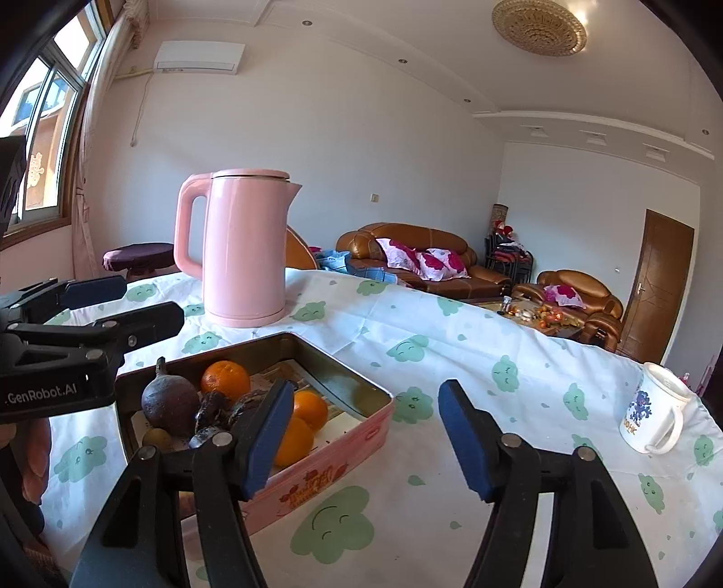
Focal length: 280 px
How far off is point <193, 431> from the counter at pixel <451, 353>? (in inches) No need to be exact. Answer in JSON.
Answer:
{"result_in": 13}
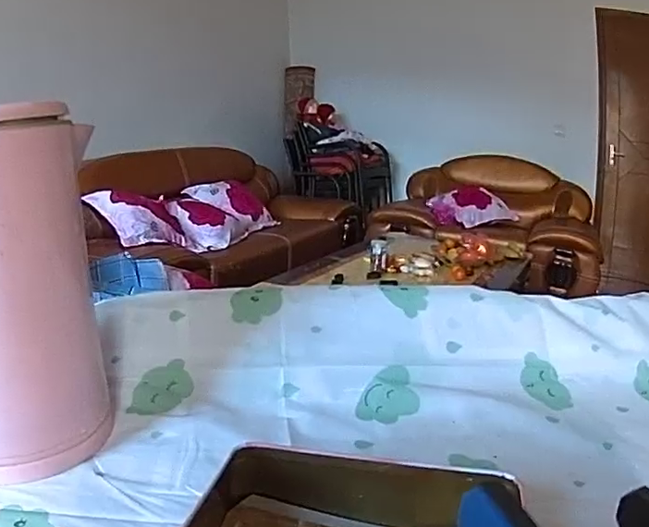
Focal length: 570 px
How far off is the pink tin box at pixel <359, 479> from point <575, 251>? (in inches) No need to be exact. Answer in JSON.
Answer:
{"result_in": 131}
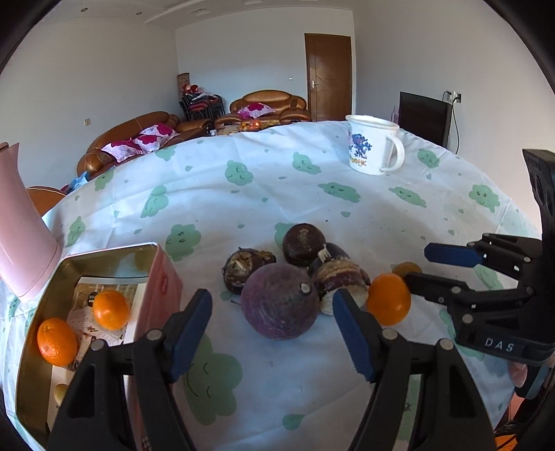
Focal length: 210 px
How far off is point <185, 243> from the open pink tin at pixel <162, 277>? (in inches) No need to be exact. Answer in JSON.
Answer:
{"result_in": 3}
